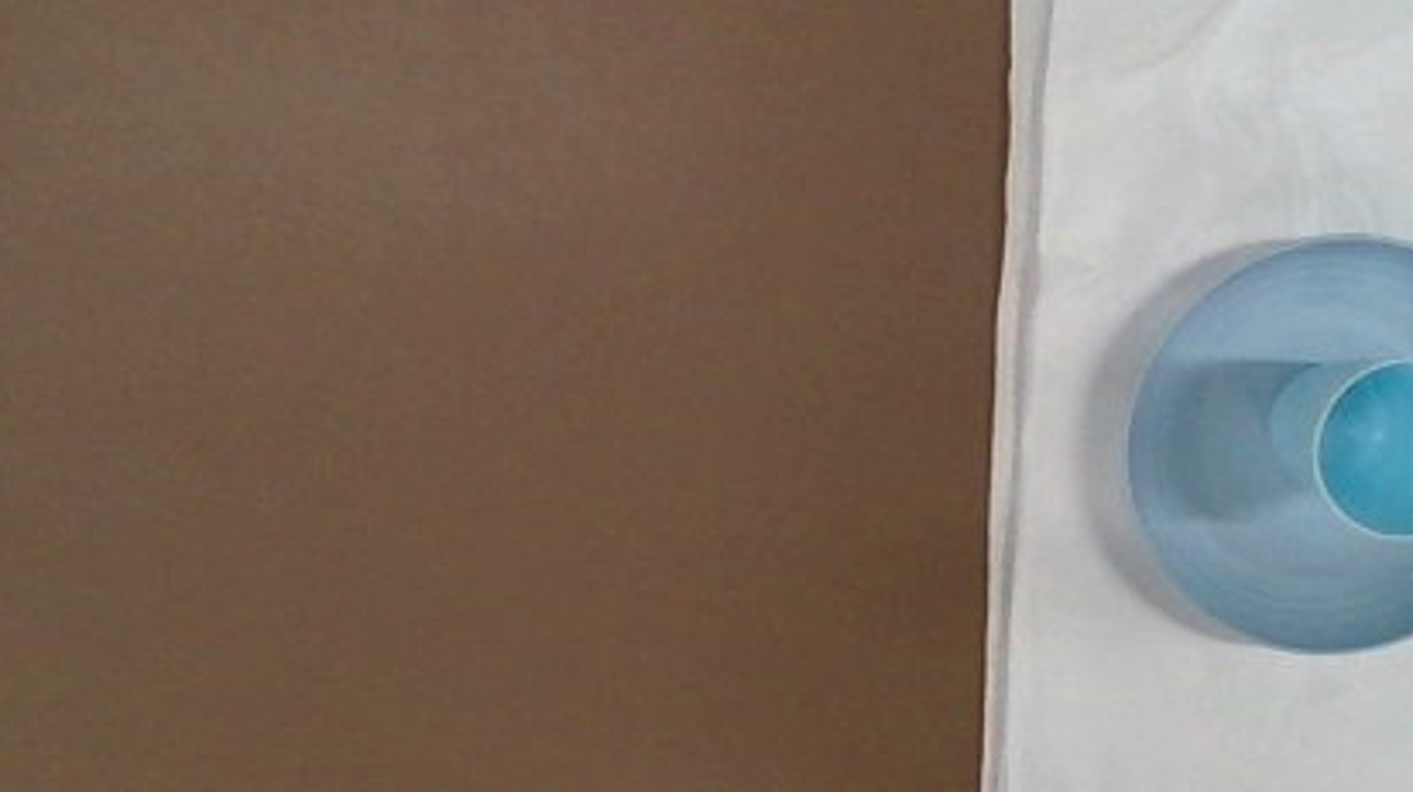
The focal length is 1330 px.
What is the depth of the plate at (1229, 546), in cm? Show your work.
Actual span ≈ 19.6 cm
Opposite edges: (1337, 238), (1337, 649)
Span in pixels = 649 − 238 = 411 px
Distance from the camera = focal length × actual span ÷ span in pixels = 1330 × 19.6 ÷ 411 = 63.4 cm
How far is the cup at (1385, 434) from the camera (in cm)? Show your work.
Actual span ≈ 7.9 cm
Opposite edges: (1385, 361), (1385, 536)
Span in pixels = 536 − 361 = 175 px
Distance from the camera = focal length × actual span ÷ span in pixels = 1330 × 7.9 ÷ 175 = 60.0 cm
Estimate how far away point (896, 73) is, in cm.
62.2
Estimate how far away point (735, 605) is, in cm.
66.2
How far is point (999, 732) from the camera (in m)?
0.664
